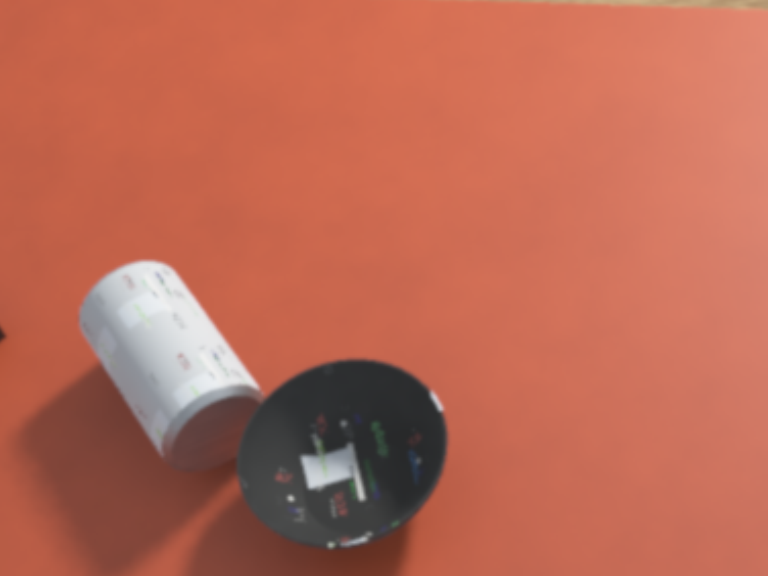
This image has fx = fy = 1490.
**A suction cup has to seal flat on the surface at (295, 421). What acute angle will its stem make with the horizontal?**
Roughly 36 deg

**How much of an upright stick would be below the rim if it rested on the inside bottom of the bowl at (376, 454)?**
Roughly 4 centimeters

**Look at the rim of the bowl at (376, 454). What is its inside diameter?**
Roughly 12 centimeters

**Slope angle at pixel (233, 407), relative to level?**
Roughly 90 deg

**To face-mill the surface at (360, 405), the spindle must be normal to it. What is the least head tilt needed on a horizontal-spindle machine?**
Roughly 39 deg

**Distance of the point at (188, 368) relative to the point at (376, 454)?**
Roughly 12 centimeters

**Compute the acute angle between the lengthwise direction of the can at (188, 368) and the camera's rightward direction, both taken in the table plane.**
Roughly 58 deg

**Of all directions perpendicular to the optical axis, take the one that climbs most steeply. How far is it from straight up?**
Roughly 52 deg

